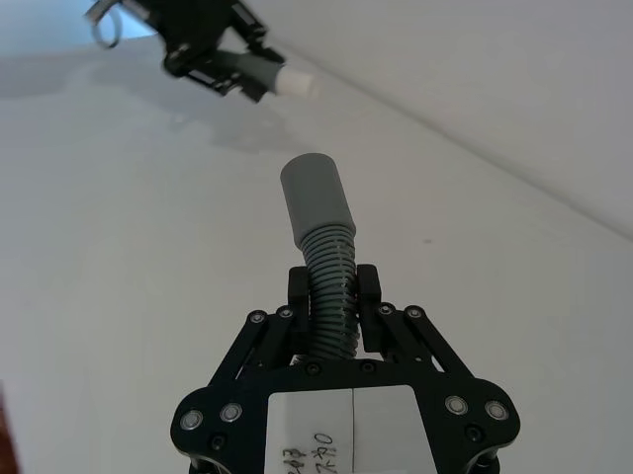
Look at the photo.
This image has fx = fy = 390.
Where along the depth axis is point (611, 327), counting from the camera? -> 28.5 cm from the camera.
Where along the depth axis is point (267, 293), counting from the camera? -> 30.6 cm from the camera.
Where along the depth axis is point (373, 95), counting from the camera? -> 52.1 cm from the camera.
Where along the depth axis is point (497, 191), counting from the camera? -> 38.9 cm from the camera.
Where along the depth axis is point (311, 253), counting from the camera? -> 16.8 cm from the camera.
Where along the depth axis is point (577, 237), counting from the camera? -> 34.5 cm from the camera.
